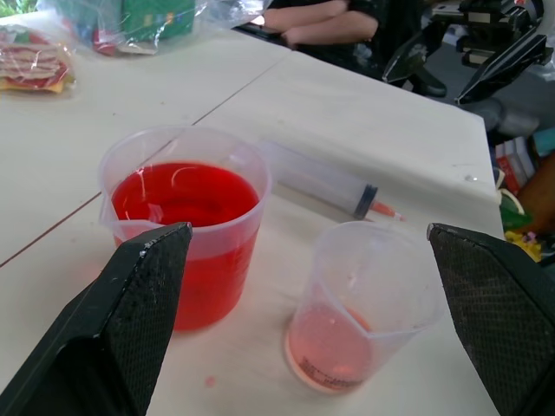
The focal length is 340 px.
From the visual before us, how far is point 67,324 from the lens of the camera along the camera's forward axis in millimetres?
57

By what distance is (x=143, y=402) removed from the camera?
6.8 cm

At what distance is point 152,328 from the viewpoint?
0.236 feet

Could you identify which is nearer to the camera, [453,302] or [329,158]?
[453,302]

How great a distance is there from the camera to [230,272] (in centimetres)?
19.8

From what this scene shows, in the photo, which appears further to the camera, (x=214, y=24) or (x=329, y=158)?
(x=214, y=24)

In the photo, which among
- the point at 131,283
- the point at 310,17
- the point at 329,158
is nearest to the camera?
the point at 131,283

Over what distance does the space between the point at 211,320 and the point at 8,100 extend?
1.128 ft

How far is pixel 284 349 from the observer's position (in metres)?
0.224

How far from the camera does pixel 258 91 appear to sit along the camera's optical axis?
50.9cm

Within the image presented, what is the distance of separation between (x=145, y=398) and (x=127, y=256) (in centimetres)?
2.9

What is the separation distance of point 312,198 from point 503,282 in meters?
0.271

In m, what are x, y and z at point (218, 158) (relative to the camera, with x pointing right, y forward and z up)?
(-0.038, 0.221, 0.033)

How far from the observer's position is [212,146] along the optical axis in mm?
221

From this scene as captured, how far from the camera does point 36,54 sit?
0.377 meters

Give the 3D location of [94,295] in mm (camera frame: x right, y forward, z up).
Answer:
(-33, 62, -16)

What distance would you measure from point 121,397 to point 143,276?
2.2 centimetres

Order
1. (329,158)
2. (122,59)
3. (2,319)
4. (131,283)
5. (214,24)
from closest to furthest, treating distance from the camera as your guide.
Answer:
1. (131,283)
2. (2,319)
3. (329,158)
4. (122,59)
5. (214,24)

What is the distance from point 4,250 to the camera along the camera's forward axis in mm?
236

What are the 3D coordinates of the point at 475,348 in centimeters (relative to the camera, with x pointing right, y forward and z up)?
(4.6, 7.9, -3.3)

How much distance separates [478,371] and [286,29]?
3.298ft

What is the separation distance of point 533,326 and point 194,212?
19.8 cm

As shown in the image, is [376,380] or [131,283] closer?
[131,283]
